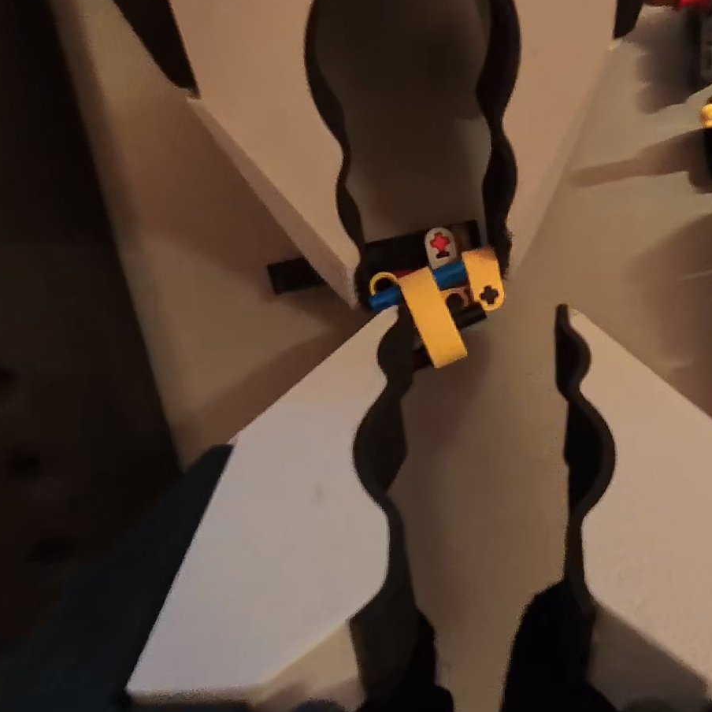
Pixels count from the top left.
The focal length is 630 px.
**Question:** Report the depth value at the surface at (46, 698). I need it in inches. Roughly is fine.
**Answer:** Looks like 3 in.

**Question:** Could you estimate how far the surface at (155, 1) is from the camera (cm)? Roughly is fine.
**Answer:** Roughly 11 cm.

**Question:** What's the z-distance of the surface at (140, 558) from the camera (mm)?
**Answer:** 83 mm, roughly.

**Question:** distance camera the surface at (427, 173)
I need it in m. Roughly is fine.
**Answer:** About 0.17 m.

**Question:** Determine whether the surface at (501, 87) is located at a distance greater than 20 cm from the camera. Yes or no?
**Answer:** No

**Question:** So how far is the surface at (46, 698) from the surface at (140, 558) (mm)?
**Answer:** Roughly 17 mm.

